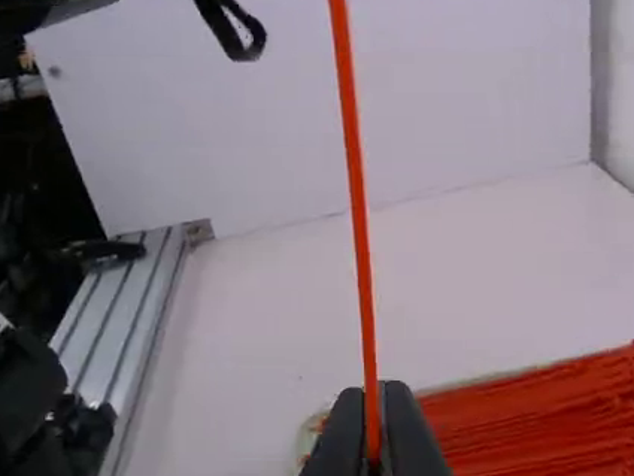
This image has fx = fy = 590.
closer one? pixel [470, 370] / pixel [540, 246] Answer: pixel [470, 370]
quick q: pixel [360, 26] under 600 mm from the cam? Return a boolean. Answer: false
Let me check the distance from pixel [470, 370] to pixel [333, 190]. Roughly is fine. Answer: 398 mm
Can you estimate how far pixel [619, 163] is from pixel [360, 26]? Roughly is fine. Answer: 451 mm
I'd like the distance from the camera to pixel [333, 190]. Roughly is fine. Answer: 897 mm
Say how far pixel [208, 214] is from pixel [540, 246]. Roughly is fine. Answer: 487 mm
